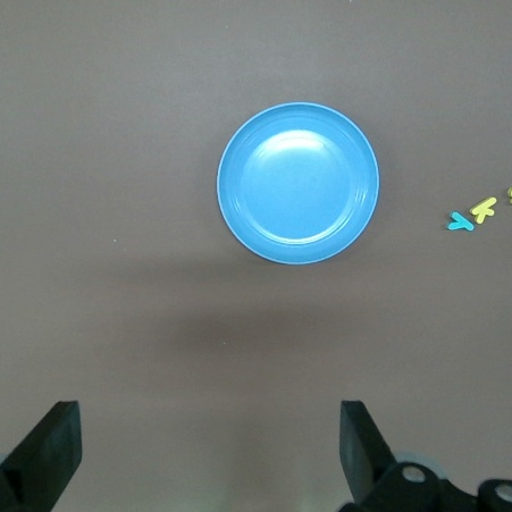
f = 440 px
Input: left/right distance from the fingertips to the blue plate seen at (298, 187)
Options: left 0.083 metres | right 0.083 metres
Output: right 0.083 metres
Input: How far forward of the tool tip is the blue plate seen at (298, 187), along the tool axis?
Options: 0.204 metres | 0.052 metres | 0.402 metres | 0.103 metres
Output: 0.402 metres
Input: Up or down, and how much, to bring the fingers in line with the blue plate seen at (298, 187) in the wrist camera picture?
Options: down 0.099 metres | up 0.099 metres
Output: up 0.099 metres
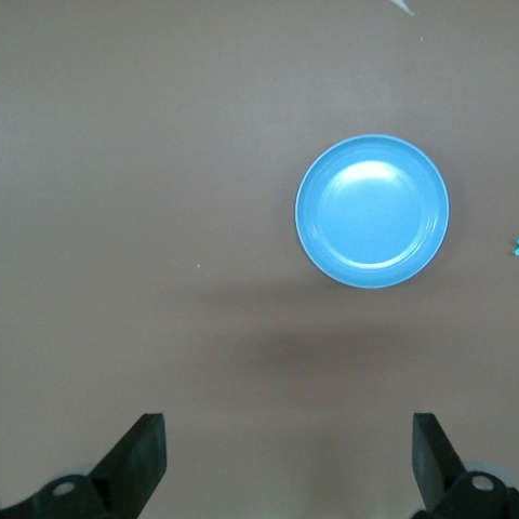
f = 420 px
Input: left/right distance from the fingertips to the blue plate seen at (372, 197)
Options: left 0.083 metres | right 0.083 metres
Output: right 0.083 metres
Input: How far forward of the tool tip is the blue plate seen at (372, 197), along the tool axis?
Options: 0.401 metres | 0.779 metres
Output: 0.401 metres
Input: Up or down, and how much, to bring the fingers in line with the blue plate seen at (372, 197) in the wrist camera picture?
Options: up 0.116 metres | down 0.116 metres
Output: up 0.116 metres
